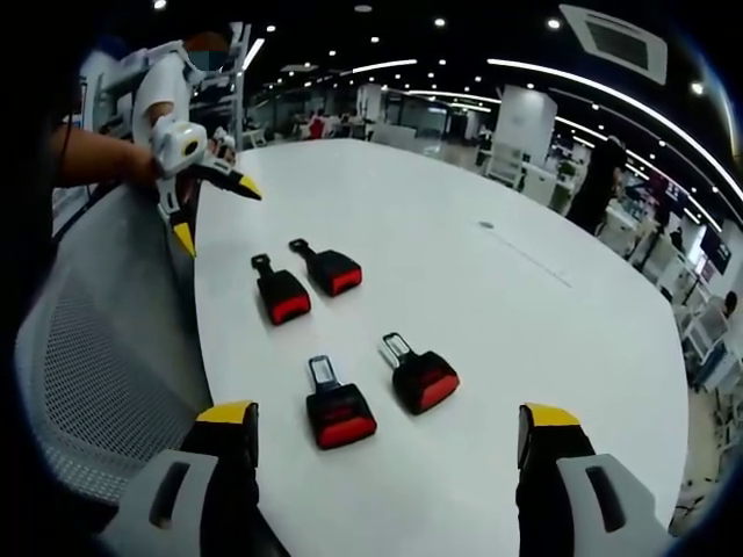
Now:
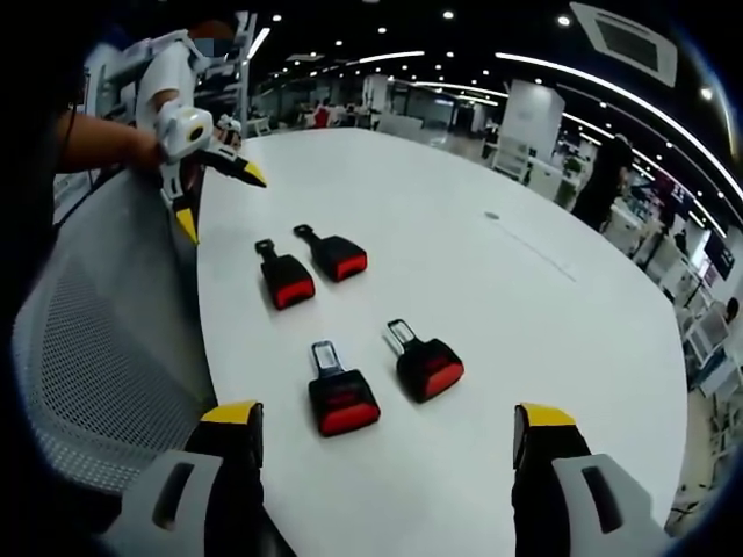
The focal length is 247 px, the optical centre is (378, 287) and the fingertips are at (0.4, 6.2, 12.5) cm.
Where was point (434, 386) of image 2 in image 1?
[429, 399]
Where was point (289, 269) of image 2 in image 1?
[285, 285]
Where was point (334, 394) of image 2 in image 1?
[331, 409]
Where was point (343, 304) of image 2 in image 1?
[338, 319]
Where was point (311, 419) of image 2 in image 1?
[309, 433]
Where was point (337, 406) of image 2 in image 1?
[334, 421]
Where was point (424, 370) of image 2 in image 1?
[419, 383]
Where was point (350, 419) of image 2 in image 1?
[346, 432]
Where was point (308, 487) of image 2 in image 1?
[307, 499]
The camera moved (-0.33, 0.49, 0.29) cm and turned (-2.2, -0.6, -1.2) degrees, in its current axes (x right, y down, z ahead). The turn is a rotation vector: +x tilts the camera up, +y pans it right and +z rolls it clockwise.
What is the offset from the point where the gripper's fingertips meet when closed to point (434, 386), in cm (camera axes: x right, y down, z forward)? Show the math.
Same point in image 1: (429, 399)
Lens distortion: small
With the camera's turn undone = (429, 399) rotated by (2.2, 0.6, 1.2) degrees = (429, 389)
Shift in x = 429 - 434 = -5 px, too small to triangulate
Depth by eye ≈ 20.1 cm
Right of the camera ≈ 4.9 cm
Down from the camera ≈ 8.7 cm
Offset = (right, down, depth) - fingertips = (4.9, 8.7, 20.1) - (0.4, 6.2, 12.5) = (4.5, 2.5, 7.6) cm
If I closed now, would that point be between the fingertips? no
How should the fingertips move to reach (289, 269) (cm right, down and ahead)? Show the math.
Same point in image 1: (285, 285)
Lens distortion: small
With the camera's turn undone = (285, 285) rotated by (2.2, 0.6, 1.2) degrees = (288, 274)
Shift in y = 274 - 269 = 5 px, too small to triangulate
Depth by eye ≈ 27.9 cm
Right of the camera ≈ -10.6 cm
Down from the camera ≈ -2.1 cm
Offset = (right, down, depth) - fingertips = (-10.6, -2.1, 27.9) - (0.4, 6.2, 12.5) = (-11.0, -8.3, 15.4) cm
If I closed now, would that point be between the fingertips? no
